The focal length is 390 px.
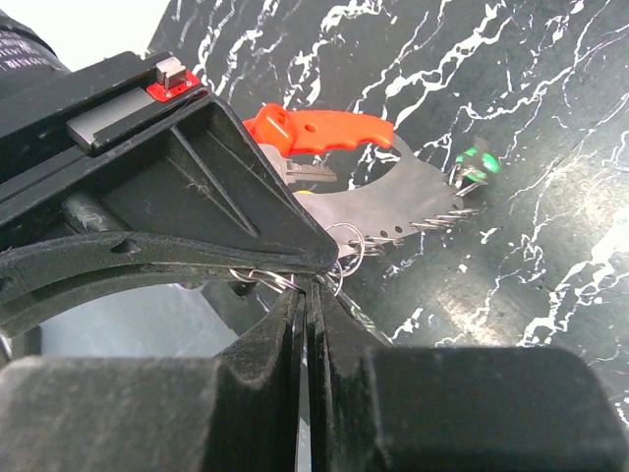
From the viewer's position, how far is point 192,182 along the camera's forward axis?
142 mm

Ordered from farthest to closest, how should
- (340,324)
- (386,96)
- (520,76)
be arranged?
(386,96) → (520,76) → (340,324)

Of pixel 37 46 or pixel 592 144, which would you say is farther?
pixel 592 144

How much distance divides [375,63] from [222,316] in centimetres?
32.9

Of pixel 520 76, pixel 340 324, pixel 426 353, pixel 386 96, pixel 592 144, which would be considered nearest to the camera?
pixel 426 353

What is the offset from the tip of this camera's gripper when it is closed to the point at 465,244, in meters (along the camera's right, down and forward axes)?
(0.137, -0.013, 0.183)

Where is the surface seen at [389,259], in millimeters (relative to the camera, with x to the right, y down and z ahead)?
(70, 18, 366)

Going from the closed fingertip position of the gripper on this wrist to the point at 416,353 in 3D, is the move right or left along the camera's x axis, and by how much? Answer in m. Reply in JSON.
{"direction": "right", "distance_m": 0.017}

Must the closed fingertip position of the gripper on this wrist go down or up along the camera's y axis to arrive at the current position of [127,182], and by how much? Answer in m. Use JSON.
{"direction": "up", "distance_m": 0.036}

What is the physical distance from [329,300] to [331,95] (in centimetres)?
32.1

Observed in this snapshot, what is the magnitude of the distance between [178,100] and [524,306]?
0.297 metres

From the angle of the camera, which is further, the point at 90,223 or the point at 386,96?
the point at 386,96

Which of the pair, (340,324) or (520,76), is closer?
(340,324)

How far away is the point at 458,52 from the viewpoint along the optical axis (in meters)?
0.334

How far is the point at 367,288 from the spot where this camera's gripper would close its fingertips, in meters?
0.238

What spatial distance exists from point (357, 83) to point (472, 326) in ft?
0.829

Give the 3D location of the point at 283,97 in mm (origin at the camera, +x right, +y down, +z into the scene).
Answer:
(-35, -156, 424)

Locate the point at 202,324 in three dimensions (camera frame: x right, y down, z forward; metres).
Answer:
(-0.142, 0.107, 0.489)

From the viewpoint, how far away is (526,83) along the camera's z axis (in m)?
0.309

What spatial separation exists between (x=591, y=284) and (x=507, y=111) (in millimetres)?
150

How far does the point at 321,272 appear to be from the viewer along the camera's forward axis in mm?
159

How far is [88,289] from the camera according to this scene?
0.445ft

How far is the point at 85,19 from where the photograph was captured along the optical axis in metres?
0.510

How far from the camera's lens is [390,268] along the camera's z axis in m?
0.365

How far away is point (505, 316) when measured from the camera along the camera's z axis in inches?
12.49

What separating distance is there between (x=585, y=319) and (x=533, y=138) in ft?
0.477

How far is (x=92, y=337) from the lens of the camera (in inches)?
23.97
